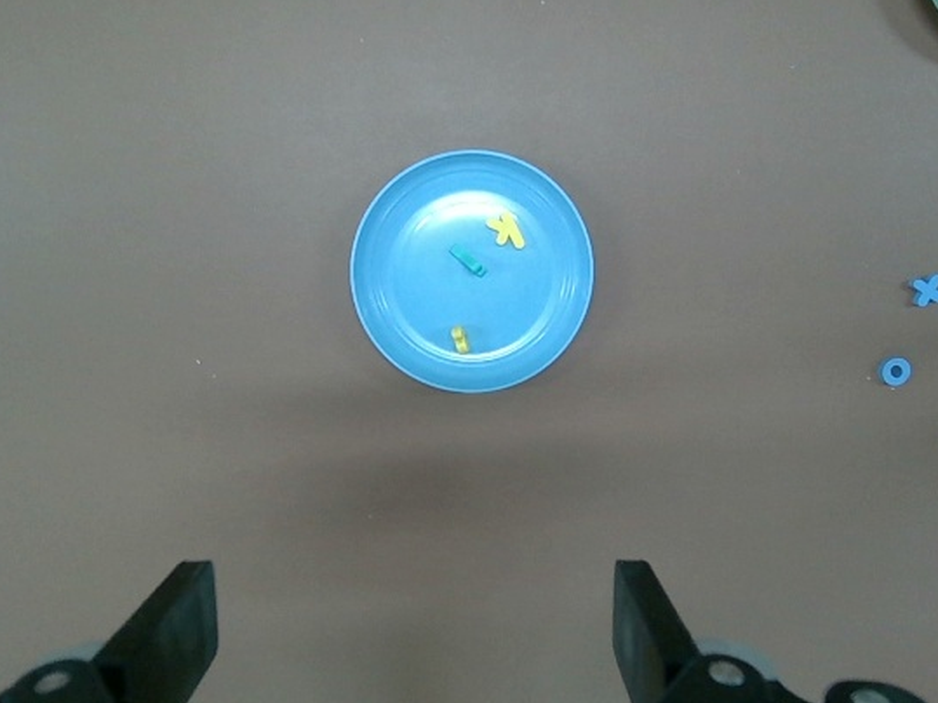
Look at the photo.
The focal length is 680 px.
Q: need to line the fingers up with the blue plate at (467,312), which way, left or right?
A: right
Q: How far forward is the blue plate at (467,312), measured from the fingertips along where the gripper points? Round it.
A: about 16 in
